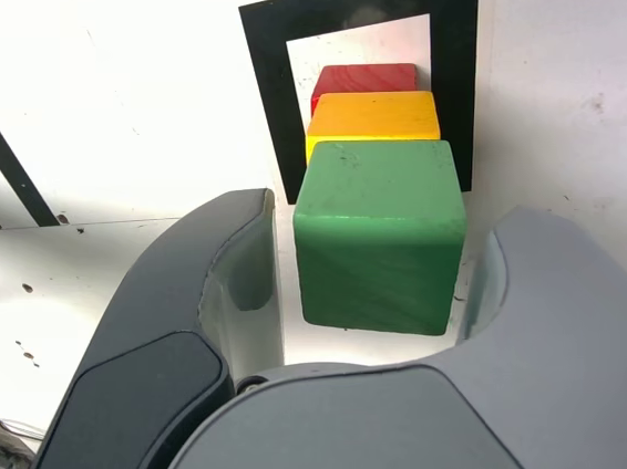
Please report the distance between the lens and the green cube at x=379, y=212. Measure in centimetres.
Depth: 9.9 cm.
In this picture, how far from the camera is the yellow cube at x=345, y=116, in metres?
The yellow cube at x=345, y=116 sits about 0.144 m away.
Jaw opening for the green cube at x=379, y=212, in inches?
I'd estimate 1.5 in.
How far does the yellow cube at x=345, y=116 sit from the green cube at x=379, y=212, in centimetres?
~5.7 cm
